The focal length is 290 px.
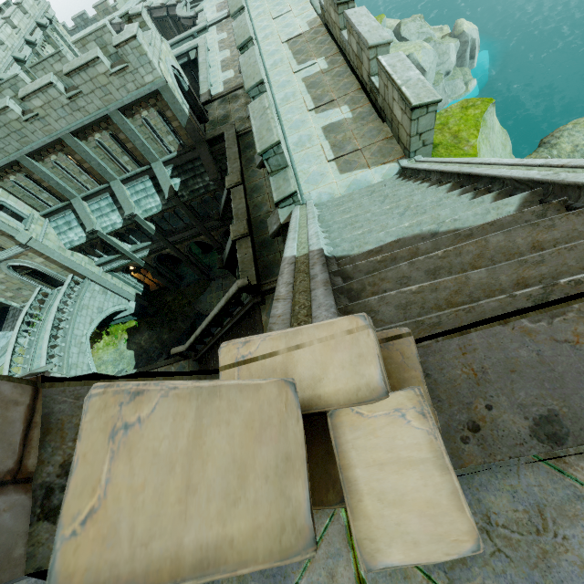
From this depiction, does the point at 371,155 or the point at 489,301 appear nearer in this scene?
the point at 489,301

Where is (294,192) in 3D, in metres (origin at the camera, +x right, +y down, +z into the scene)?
(0.06, -2.45, 7.16)

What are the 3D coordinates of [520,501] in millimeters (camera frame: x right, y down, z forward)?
(901, 826, 1151)

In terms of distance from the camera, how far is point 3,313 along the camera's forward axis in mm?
32438

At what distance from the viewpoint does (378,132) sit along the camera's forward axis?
7949 mm

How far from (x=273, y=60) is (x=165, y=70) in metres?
7.44

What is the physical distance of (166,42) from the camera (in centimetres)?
1691

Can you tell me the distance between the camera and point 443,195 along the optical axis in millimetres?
4125

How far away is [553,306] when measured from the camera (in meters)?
1.44

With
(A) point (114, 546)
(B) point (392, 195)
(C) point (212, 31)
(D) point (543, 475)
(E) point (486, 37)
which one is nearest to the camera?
(A) point (114, 546)

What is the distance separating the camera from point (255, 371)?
1.26 metres

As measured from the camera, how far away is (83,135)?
54.8 feet

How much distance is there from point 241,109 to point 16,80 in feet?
41.4

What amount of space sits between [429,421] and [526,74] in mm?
61343

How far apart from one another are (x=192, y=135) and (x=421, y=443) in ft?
66.8

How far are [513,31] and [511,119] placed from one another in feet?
53.1

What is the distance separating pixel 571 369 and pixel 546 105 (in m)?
57.9

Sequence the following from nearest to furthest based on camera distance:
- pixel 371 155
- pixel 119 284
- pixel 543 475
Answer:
pixel 543 475
pixel 371 155
pixel 119 284

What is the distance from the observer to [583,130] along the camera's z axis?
11.1 m

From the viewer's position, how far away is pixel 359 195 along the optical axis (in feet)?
21.9

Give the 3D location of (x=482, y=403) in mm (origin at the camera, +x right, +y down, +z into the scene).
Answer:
(866, 509, 1329)

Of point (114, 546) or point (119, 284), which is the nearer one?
point (114, 546)
